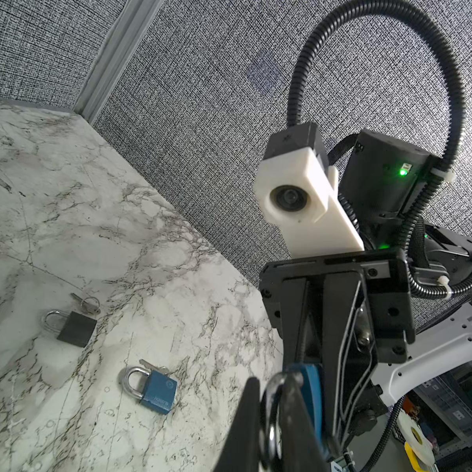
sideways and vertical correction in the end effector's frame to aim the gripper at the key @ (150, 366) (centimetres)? left by 14.6 and down by 19.3
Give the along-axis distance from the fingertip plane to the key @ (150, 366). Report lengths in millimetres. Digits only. 173
